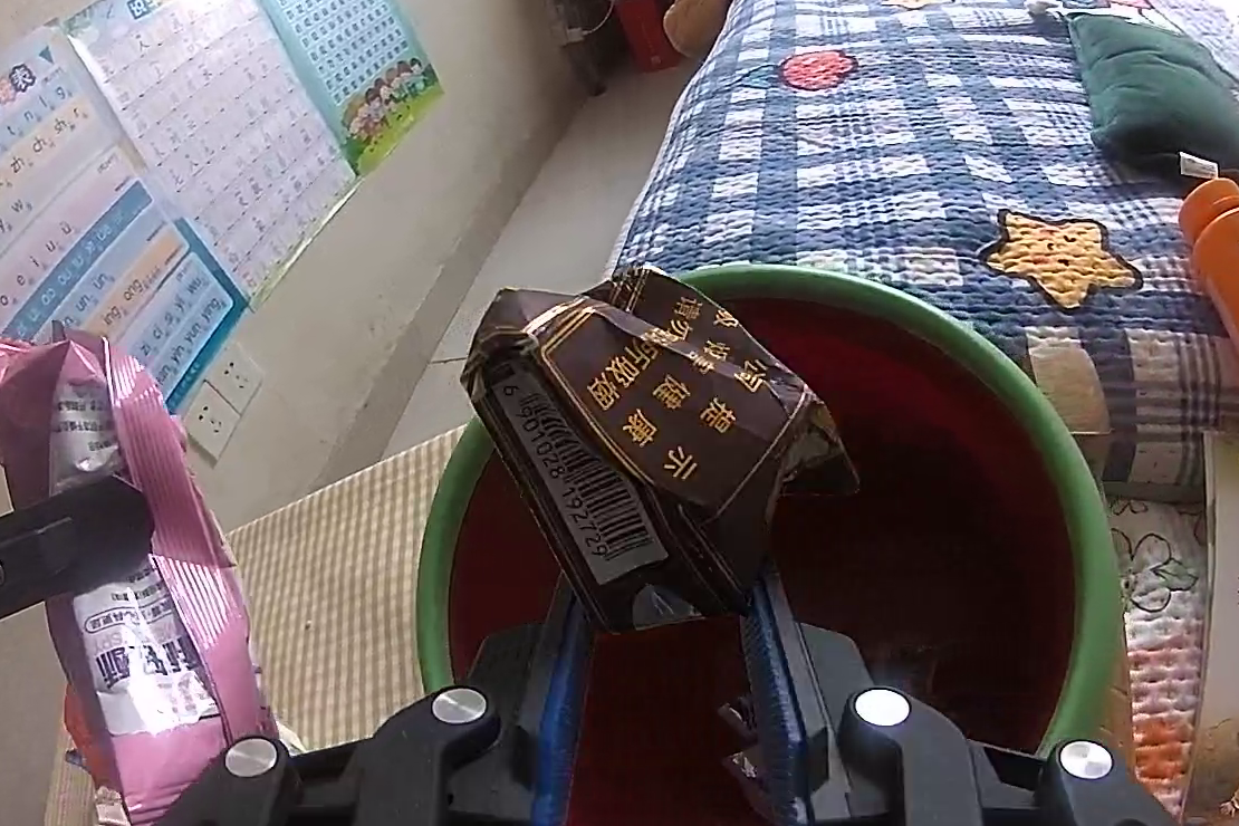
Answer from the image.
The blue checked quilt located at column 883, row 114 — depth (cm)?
51.3 cm.
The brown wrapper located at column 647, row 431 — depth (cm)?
9.8 cm.
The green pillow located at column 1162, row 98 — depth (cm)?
38.2 cm.
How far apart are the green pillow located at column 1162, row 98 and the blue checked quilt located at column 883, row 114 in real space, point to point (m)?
0.239 m.
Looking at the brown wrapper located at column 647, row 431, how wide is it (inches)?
1.8 in.
